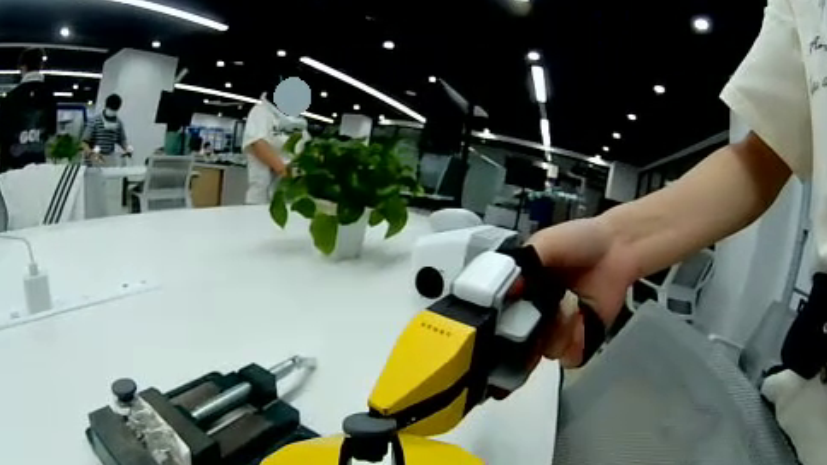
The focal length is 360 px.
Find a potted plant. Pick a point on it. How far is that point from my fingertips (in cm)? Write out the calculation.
Where the fingertips would meet: at (376, 450), depth ≈ 11.6 cm
Potted plant: at (346, 183), depth ≈ 74.0 cm
Ahead = object depth − fingertip depth = 74.0 − 11.6 = 62.4 cm
Right of the fingertips ≈ -4.6 cm
Down from the fingertips ≈ -26.2 cm
Distance = √(ahead² + right² + down²) = √(62.4² + (-4.6)² + (-26.2)²) = 67.8 cm
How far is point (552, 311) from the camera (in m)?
0.189
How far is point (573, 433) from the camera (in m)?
0.307
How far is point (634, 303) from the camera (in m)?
1.952
